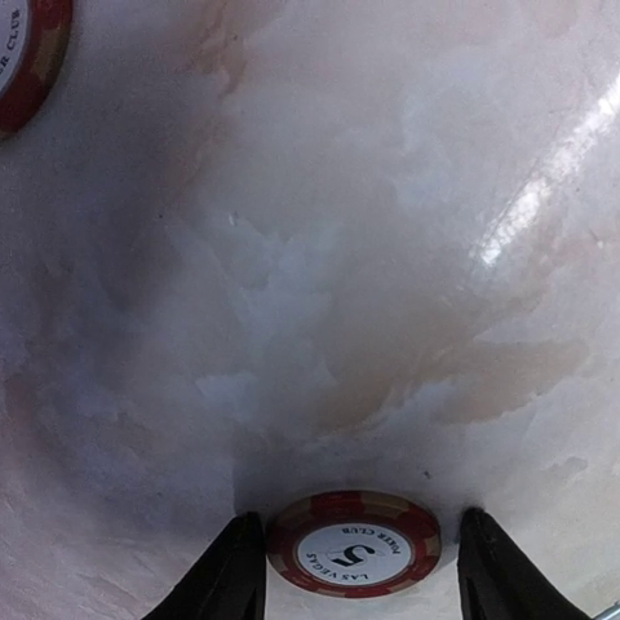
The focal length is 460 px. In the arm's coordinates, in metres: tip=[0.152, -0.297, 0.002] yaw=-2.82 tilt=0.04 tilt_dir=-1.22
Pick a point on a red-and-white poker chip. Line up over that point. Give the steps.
Red-and-white poker chip: at (346, 543)
Spot straight below the gripper: (360, 536)
Gap right in the picture ≈ -0.003 m
Gap up in the picture ≈ 0.001 m
Picture right, in the arm's axes = (cos(yaw), sin(yaw)) = (cos(-2.82), sin(-2.82)) = (-0.949, -0.316)
Picture up, in the arm's axes = (-sin(yaw), cos(yaw)) = (0.316, -0.949)
Move = gap right × picture right + gap up × picture up = -0.003 × (-0.949, -0.316) + 0.001 × (0.316, -0.949) = (0.003, 0.000) m
New position = tip + move = (0.152, -0.297) + (0.003, 0.000) = (0.155, -0.297) m
Length of the move = √(0.003² + 0.000²) = 0.003 m
Lined up to begin with (within 0.02 m)? 0.003 < 0.02, so yes
